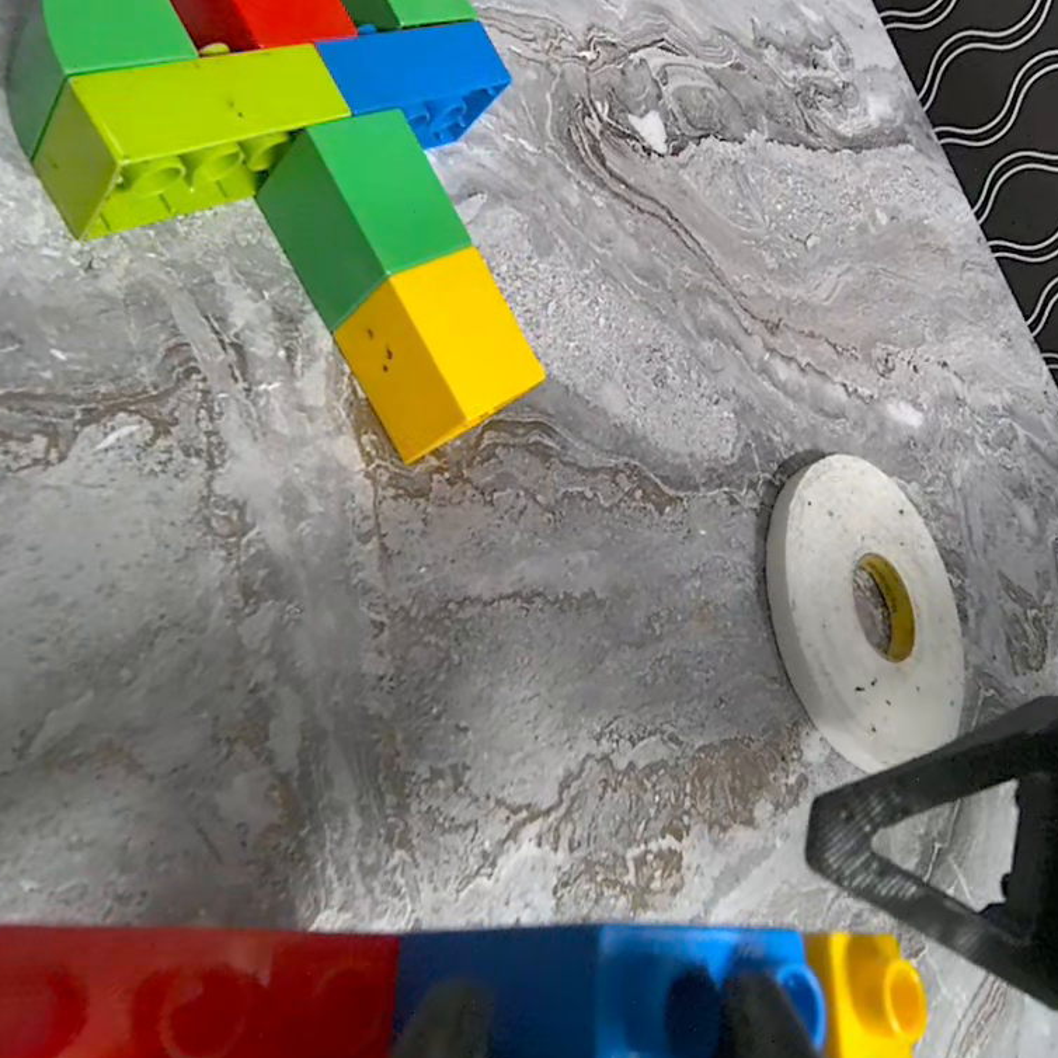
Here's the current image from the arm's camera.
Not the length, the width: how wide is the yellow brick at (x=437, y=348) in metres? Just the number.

0.040

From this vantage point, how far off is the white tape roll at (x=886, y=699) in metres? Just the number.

0.343

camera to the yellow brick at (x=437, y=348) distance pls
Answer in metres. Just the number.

0.222

